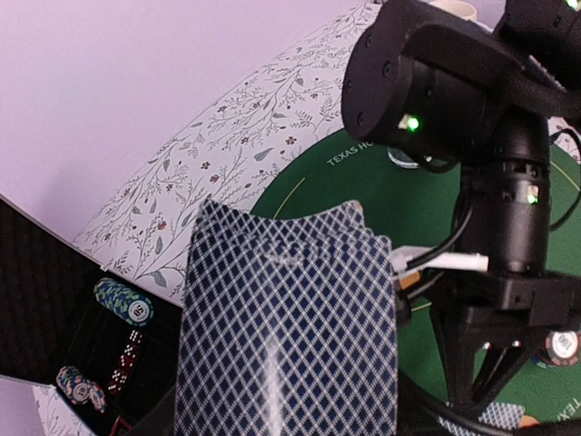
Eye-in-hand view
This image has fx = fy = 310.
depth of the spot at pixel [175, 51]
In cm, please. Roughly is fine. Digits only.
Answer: 47
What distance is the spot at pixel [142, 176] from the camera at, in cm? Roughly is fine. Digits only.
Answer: 52
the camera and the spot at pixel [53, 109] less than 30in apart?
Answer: Yes.
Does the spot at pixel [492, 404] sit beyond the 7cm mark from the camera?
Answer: Yes.
